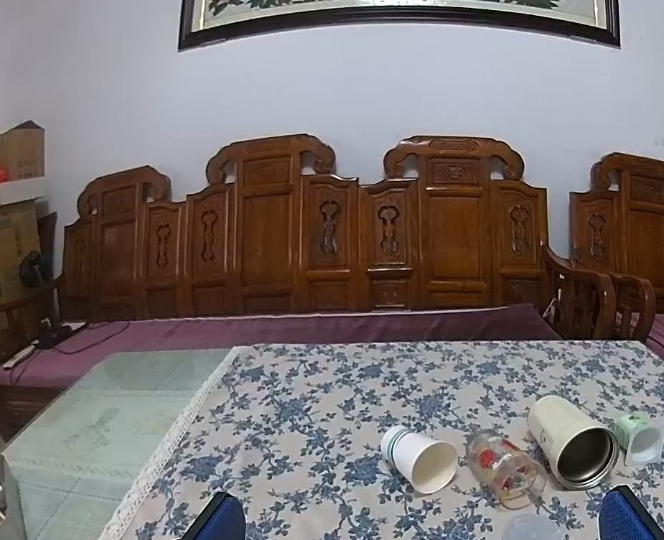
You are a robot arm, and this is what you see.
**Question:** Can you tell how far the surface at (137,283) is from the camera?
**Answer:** 179.3 cm

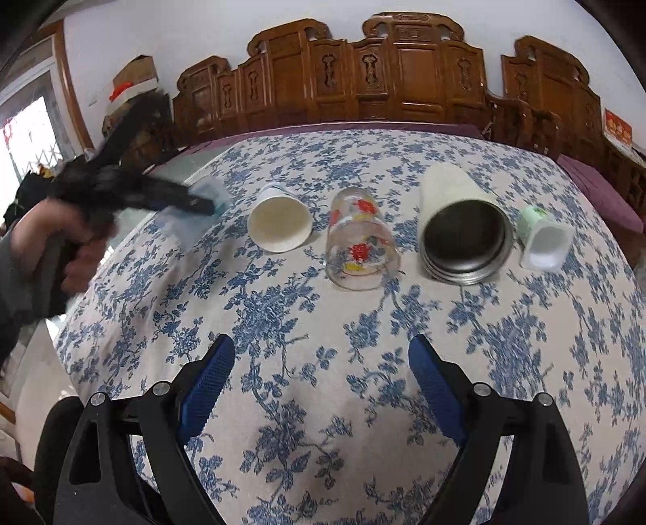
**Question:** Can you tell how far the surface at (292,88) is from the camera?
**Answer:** 111.9 cm

